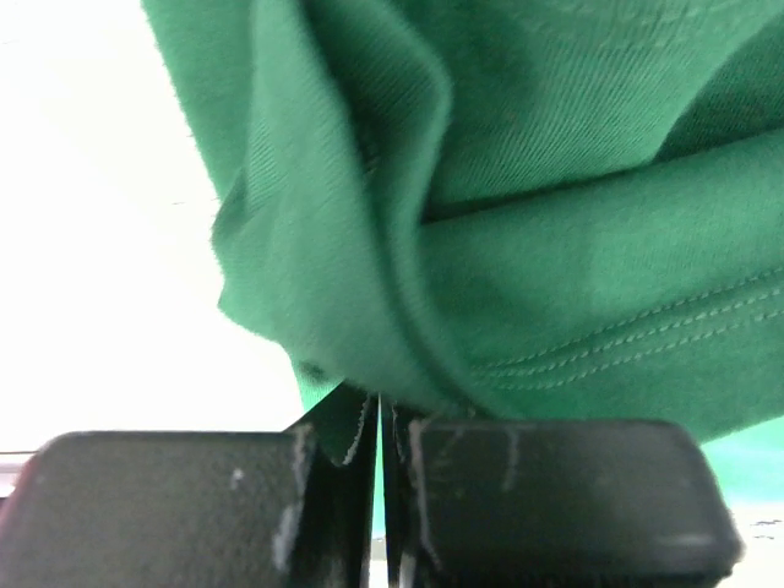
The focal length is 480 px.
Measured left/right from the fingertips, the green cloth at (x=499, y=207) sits 2 cm right.
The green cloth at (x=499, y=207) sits 8 cm from the camera.
